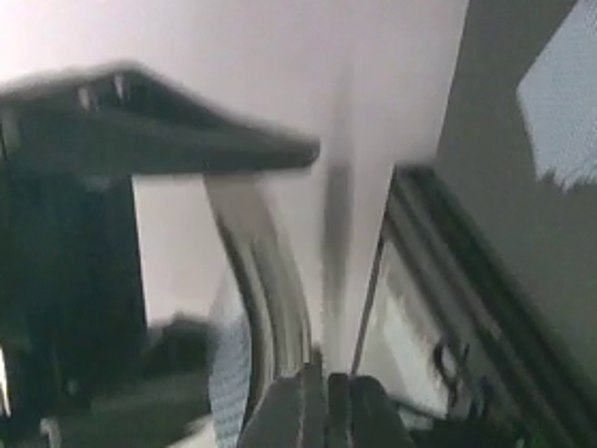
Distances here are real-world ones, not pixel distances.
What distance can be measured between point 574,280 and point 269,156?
256mm

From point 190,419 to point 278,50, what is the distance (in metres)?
0.442

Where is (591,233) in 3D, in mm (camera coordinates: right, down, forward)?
(145, 4, 416)

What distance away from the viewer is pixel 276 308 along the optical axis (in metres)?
0.226

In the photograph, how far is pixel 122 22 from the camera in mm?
619

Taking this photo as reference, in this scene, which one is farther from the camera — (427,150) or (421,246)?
(427,150)

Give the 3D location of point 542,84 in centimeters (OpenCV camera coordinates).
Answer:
(13.7, -7.8, 46.1)

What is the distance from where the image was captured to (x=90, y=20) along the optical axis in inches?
24.21

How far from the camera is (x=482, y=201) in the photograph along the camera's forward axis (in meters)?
0.542

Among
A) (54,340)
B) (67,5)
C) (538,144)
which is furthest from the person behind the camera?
(67,5)

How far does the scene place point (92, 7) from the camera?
61.0 centimetres

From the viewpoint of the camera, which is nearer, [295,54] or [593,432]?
[593,432]

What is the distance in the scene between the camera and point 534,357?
463 mm

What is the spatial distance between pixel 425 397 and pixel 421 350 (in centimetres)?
3.4

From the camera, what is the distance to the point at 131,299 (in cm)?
24.3

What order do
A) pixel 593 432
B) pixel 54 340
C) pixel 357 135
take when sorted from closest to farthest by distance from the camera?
pixel 54 340 < pixel 593 432 < pixel 357 135

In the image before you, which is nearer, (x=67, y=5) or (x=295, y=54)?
(x=67, y=5)

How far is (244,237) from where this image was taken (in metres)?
0.239

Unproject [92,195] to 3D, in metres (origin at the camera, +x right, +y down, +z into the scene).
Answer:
(-0.057, -0.008, 0.234)

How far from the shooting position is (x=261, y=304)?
0.225 meters

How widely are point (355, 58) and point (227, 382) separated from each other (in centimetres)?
46.4

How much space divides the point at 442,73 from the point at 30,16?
326 mm

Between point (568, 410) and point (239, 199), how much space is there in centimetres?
25.4
